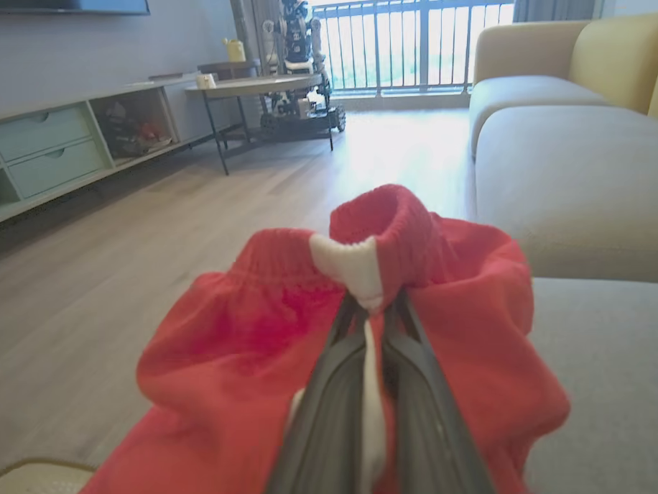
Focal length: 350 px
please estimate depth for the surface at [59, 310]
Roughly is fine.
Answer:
Relative to the camera, the surface at [59, 310] sits at a depth of 45in.
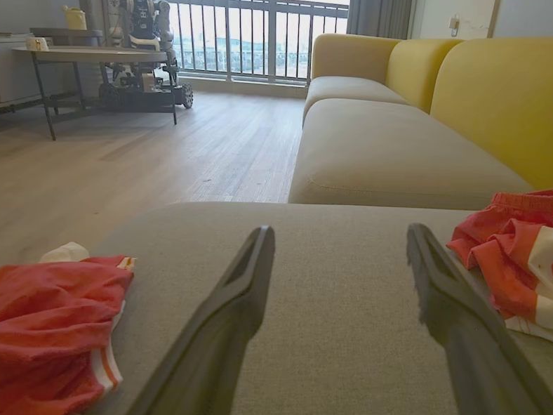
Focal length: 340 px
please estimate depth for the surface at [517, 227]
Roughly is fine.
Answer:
Relative to the camera, the surface at [517, 227] sits at a depth of 11in.
